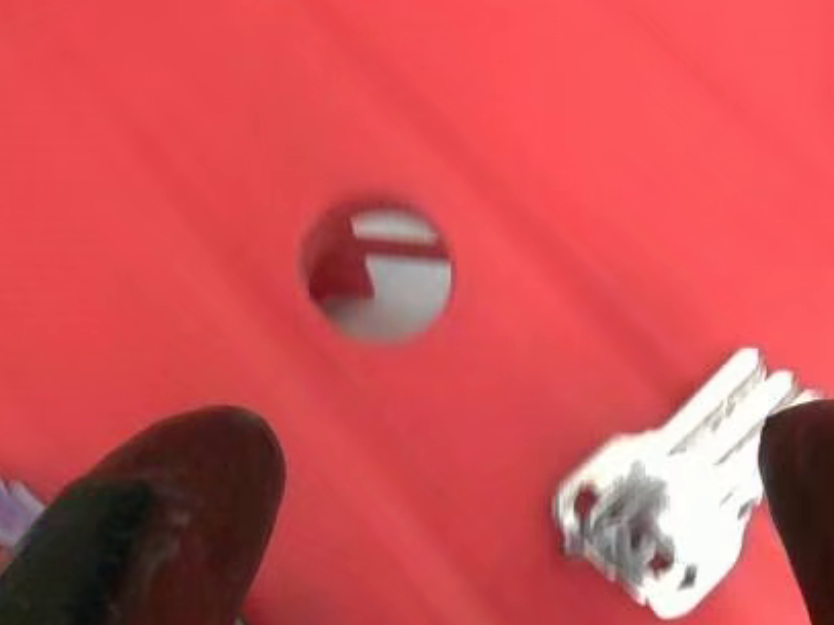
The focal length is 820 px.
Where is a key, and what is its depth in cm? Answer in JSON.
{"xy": [656, 507], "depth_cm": 14.0}
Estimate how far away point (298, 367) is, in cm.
15.4
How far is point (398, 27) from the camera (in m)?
0.174
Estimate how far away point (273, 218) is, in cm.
16.4
